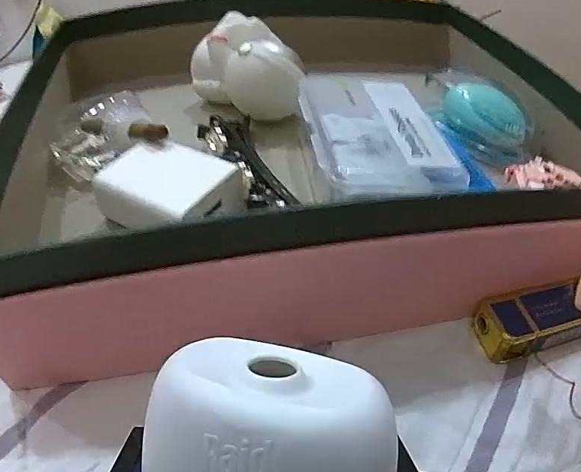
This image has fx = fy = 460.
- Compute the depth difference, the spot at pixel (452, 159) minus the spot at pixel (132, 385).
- 0.042 metres
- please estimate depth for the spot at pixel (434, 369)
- 0.150 metres
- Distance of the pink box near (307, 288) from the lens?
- 0.133 metres
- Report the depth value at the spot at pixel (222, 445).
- 0.068 metres
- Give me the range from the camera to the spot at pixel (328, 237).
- 0.123 metres
